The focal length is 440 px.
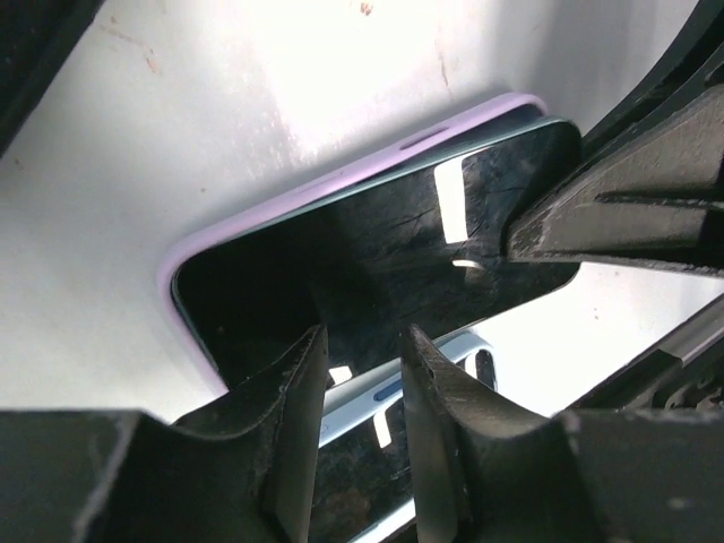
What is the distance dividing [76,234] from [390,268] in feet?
0.315

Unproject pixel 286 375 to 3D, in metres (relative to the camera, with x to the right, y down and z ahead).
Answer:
(-0.018, 0.022, 0.098)

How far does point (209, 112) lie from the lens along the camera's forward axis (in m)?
0.124

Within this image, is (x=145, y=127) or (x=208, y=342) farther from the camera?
(x=208, y=342)

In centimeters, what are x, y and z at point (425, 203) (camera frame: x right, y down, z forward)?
(2.1, -2.5, 15.2)

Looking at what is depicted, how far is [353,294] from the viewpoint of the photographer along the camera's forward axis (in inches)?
6.12

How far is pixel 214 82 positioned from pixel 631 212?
0.141 metres

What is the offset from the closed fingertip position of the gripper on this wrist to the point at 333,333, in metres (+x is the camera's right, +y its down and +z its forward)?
(-0.010, 0.003, 0.010)

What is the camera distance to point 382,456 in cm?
19.7

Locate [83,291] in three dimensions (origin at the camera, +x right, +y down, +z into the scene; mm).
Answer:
(-81, 5, 125)

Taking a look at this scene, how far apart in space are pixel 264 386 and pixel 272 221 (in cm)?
5.9

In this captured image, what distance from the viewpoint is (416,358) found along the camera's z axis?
0.111m

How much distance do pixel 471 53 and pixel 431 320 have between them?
0.329 feet

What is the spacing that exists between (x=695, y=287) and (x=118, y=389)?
364mm

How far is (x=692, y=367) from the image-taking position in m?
0.353

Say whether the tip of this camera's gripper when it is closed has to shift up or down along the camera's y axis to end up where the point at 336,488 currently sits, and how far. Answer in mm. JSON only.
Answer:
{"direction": "down", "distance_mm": 74}

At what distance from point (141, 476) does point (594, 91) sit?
22.3cm

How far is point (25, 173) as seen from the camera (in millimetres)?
109

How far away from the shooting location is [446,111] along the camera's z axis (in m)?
0.162

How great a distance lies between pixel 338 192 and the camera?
14.2 cm

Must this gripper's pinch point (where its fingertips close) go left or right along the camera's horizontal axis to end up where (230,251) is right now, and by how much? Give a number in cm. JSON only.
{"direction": "left", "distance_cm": 3.8}

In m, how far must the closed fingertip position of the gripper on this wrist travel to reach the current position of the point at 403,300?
0.024

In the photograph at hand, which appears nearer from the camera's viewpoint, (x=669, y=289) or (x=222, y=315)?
(x=222, y=315)

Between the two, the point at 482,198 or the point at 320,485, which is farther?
the point at 320,485

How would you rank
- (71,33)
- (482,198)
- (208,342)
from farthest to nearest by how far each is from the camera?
1. (482,198)
2. (208,342)
3. (71,33)

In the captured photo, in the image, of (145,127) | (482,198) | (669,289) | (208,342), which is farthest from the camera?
(669,289)

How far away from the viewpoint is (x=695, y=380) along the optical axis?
0.349m
